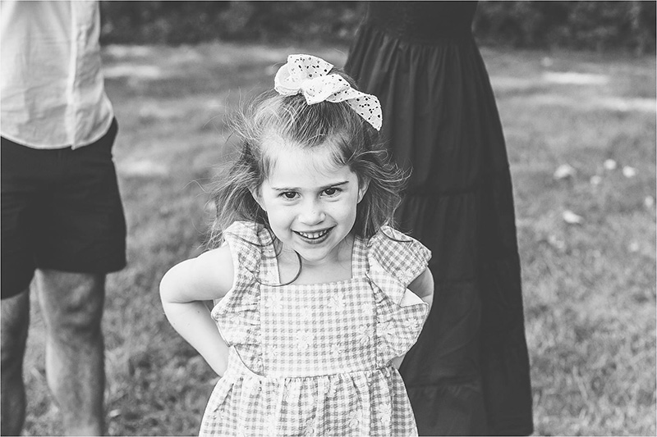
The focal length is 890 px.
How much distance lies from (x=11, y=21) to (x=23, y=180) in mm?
420

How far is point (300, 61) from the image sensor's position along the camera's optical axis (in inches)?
71.1

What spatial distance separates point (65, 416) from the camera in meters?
2.73

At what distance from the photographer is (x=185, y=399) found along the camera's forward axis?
3.12 m

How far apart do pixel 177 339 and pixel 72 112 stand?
4.15 feet

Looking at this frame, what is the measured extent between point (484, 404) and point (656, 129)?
3534 millimetres

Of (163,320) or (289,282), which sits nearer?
(289,282)

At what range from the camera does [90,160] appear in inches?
97.7

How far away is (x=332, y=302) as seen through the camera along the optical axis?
1.88 meters

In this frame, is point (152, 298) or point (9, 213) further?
point (152, 298)

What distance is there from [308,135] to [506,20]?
23.9 ft

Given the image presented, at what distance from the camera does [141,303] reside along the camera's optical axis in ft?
11.9

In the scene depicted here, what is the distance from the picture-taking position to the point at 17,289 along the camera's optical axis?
8.09 feet

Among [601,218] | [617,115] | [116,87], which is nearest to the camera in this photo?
[601,218]

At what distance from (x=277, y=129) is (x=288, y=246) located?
0.26 m

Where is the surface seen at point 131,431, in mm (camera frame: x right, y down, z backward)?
(-664, 721, -3006)

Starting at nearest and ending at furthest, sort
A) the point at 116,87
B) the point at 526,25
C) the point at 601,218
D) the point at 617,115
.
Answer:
1. the point at 601,218
2. the point at 617,115
3. the point at 116,87
4. the point at 526,25

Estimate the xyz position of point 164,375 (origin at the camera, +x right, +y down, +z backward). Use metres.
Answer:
(-0.60, 0.57, -3.24)

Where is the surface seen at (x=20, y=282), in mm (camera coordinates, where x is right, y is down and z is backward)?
(-851, 177, -2465)

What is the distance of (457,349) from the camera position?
8.14 feet

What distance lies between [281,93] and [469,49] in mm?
845

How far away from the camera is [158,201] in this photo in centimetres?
468

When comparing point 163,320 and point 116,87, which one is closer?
point 163,320
